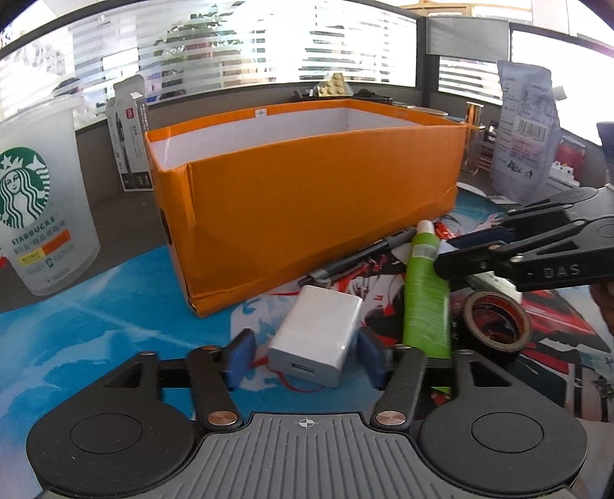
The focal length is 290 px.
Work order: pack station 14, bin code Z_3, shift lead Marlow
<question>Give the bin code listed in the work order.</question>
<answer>The bin code is Z_3.</answer>
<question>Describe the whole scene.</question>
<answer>A tabletop with a blue, black and red patterned surface holds an open orange box, a small white block, a green tube, a roll of dark tape and a black pen-like item. A translucent Starbucks cup stands on the left, and a grey pouch stands in the background on the right. A black robot gripper reaches in from the bottom, and another black device marked GENDAS or similar is at the right, with window blinds behind.</answer>
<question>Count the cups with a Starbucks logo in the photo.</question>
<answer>There is one cup with a Starbucks logo.</answer>
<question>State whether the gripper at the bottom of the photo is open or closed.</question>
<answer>The gripper is open.</answer>
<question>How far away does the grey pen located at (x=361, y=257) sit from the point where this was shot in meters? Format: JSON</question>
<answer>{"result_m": 0.223}</answer>
